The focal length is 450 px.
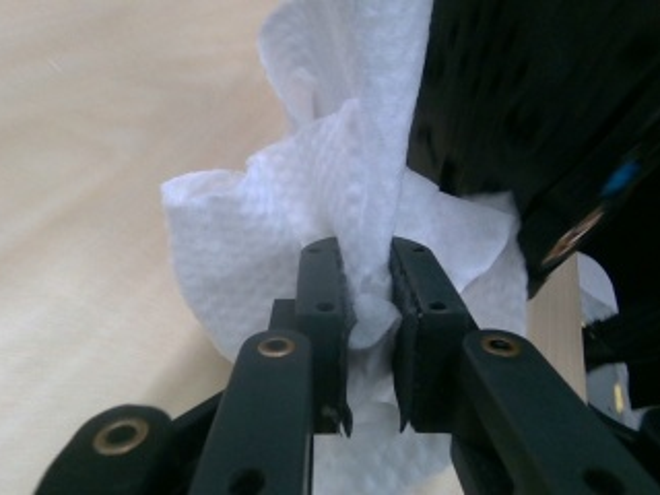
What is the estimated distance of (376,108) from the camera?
0.096 meters

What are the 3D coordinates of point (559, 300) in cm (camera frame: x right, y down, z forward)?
(13.1, 3.0, 25.7)

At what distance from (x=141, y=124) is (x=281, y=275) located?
0.113 meters

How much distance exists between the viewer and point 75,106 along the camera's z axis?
0.170m

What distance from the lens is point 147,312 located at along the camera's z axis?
137mm

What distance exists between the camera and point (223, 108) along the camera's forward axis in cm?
21.3

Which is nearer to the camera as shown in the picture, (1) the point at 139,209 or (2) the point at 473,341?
(2) the point at 473,341

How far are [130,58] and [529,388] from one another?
21.2cm

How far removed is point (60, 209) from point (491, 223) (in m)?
0.133

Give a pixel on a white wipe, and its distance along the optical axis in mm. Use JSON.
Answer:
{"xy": [295, 207], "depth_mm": 108}

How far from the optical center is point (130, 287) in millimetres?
139

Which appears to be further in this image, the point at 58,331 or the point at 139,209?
the point at 139,209

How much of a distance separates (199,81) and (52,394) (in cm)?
15.8

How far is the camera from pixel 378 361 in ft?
0.292

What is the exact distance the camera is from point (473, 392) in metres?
0.065

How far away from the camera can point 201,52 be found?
23.1 cm

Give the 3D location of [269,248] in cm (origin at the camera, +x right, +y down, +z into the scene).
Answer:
(-1.4, 0.0, 10.6)

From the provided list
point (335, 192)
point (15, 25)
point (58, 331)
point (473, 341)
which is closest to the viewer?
point (473, 341)
